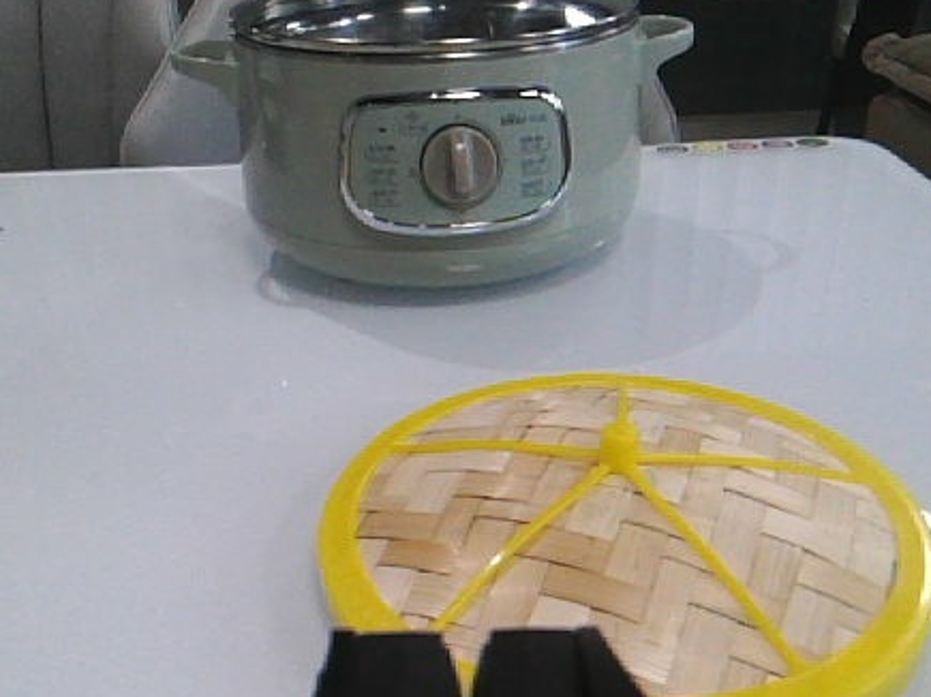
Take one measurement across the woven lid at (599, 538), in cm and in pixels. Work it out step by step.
Actual size ~ 21.5 cm
Opposite edges: (357, 457), (923, 648)
Size in pixels = sqrt((923 - 357)**2 + (648 - 457)**2) = 597 px
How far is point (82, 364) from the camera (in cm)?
55.1
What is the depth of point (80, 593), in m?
0.390
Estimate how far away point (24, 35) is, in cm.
143.8
